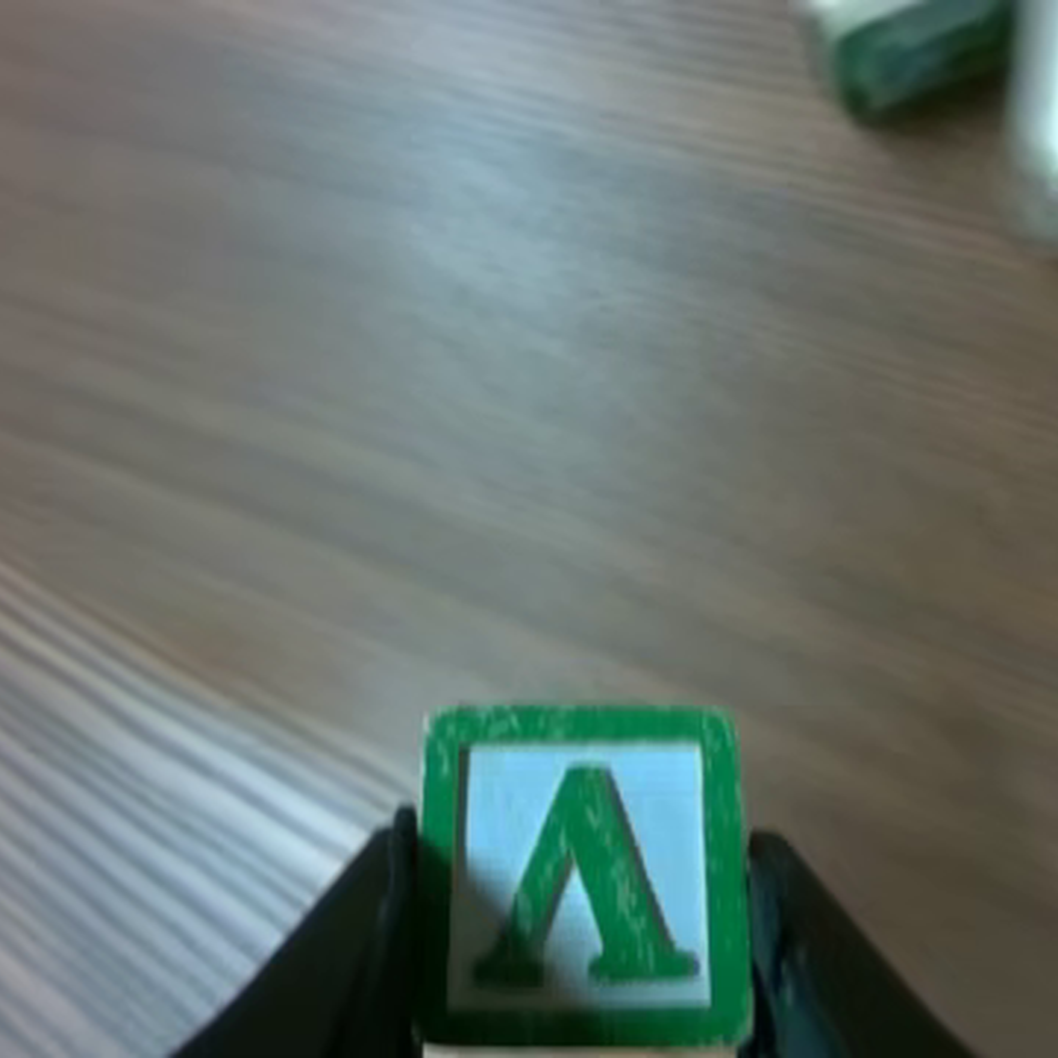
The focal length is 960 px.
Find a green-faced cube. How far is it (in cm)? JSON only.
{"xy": [583, 797], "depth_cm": 8.5}
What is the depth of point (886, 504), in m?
0.151
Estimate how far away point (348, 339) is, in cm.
18.4
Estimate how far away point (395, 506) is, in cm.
18.1
